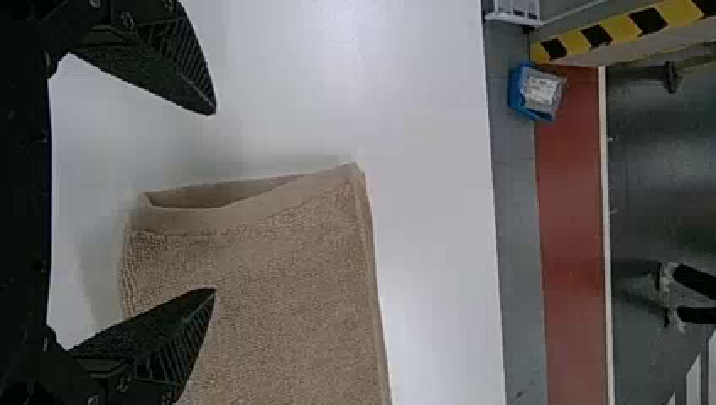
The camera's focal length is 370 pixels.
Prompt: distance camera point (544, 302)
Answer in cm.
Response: 211.0 cm

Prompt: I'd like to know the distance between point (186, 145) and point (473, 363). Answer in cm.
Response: 34.1 cm

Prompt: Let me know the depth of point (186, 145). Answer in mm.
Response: 217 mm

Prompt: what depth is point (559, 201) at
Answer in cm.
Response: 217.4 cm

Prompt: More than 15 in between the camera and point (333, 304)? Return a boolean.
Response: False

